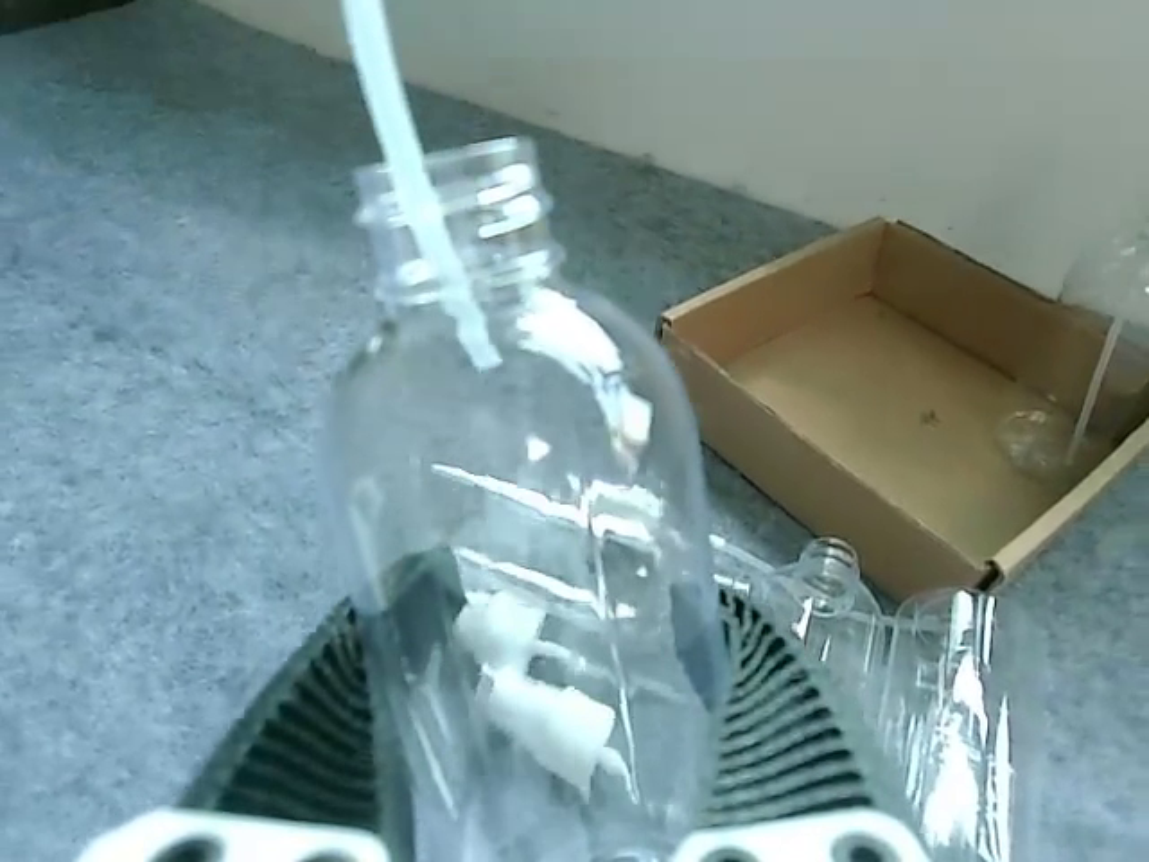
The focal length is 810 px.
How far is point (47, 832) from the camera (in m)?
0.209
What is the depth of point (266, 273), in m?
0.397
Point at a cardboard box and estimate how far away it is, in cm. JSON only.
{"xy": [855, 372], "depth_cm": 36.9}
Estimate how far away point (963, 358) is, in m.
0.382
